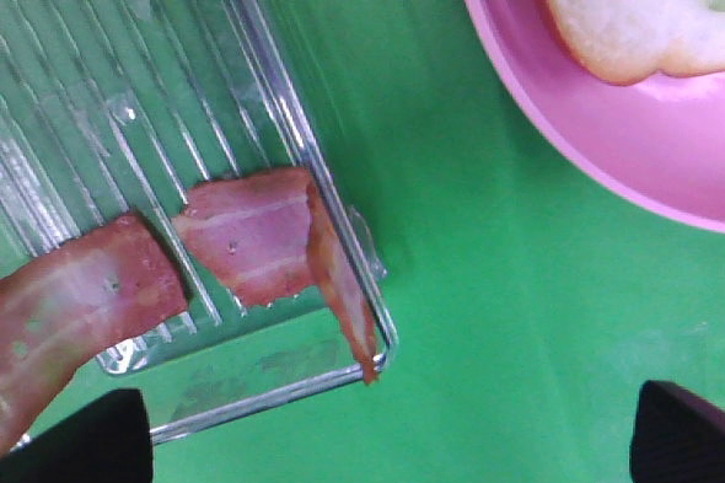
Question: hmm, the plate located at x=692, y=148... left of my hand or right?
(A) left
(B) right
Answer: B

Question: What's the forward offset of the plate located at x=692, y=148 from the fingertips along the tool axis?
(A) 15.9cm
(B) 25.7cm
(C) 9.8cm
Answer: C

